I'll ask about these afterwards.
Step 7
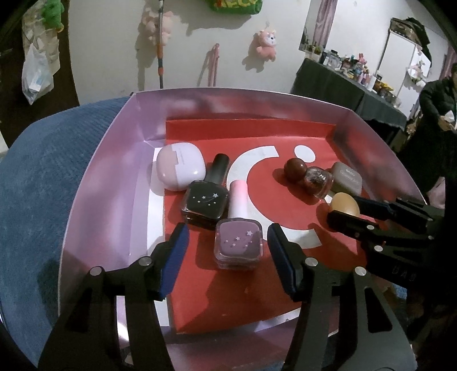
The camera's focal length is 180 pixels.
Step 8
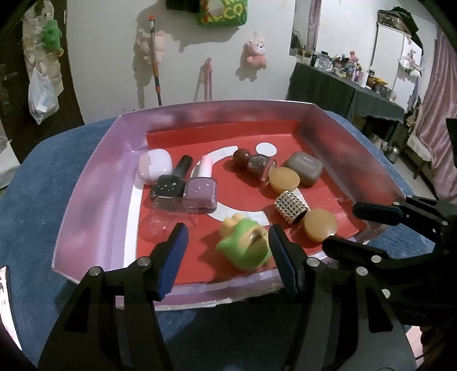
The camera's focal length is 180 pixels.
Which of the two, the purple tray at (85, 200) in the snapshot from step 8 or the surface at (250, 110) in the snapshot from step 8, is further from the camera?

surface at (250, 110) in the snapshot from step 8

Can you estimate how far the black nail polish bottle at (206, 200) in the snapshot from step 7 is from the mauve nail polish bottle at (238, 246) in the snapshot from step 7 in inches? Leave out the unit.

1.7

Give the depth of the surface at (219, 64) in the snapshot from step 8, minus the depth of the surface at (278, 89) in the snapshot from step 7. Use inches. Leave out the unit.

-9.5

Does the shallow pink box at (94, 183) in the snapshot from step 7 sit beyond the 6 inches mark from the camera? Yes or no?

no

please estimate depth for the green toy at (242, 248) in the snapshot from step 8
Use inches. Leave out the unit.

4.6

